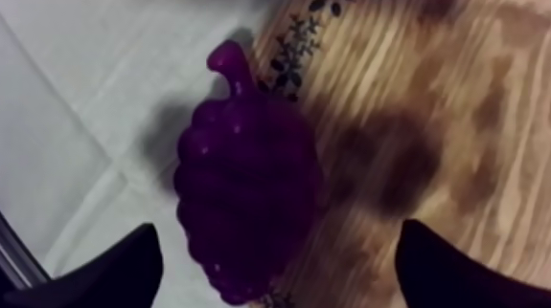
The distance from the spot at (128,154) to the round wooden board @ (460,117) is 190 millimetres.
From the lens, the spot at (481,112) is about 175 millimetres away.
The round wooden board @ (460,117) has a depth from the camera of 177 millimetres.
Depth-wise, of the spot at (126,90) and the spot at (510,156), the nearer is the spot at (510,156).
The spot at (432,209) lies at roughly 189 millimetres from the camera.
